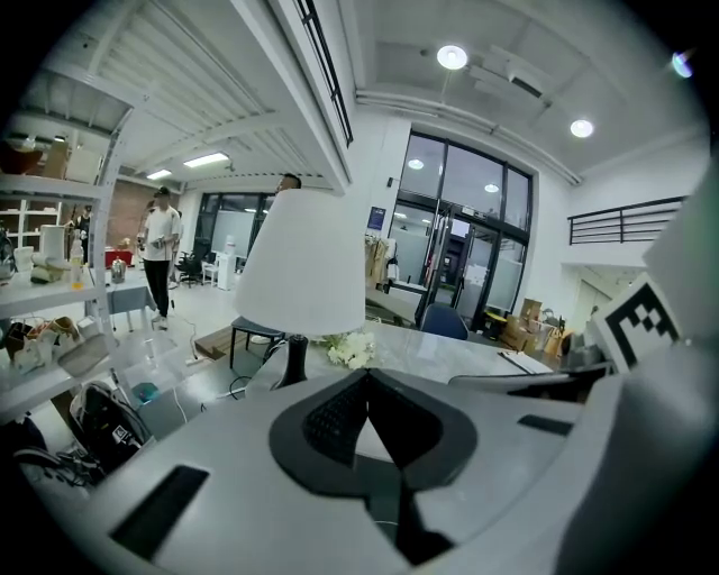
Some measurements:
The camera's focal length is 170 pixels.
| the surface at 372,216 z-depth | 3.20 meters |
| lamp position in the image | 298,270 |
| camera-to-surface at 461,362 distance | 0.57 meters |
